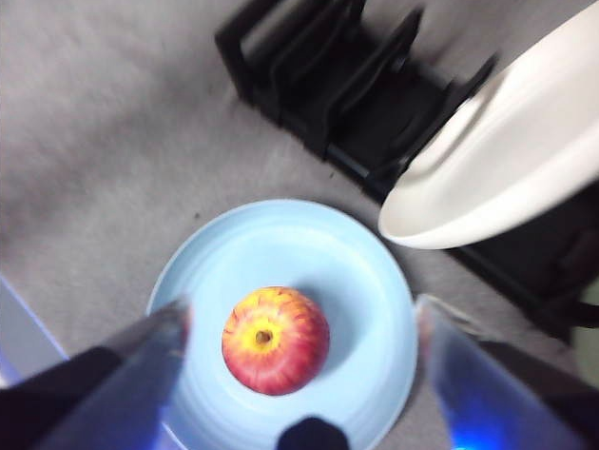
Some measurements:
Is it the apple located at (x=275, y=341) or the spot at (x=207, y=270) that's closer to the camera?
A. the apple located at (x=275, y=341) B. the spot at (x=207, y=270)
A
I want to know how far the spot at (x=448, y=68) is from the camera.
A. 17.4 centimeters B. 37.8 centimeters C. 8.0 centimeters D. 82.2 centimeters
B
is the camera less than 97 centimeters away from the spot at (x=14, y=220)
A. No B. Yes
B
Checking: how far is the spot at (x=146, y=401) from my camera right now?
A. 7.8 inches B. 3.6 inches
B
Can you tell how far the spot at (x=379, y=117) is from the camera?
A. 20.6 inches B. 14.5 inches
B
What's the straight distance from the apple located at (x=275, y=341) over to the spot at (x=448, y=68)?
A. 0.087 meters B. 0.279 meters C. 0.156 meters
B
